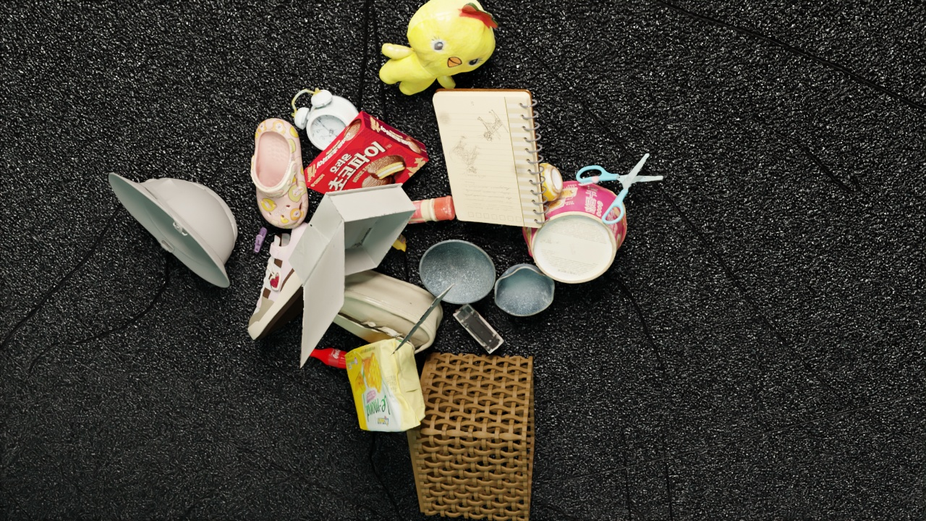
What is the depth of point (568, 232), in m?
1.078
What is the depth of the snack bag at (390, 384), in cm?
122.5
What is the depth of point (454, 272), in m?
1.165
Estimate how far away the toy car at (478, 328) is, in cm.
128.3
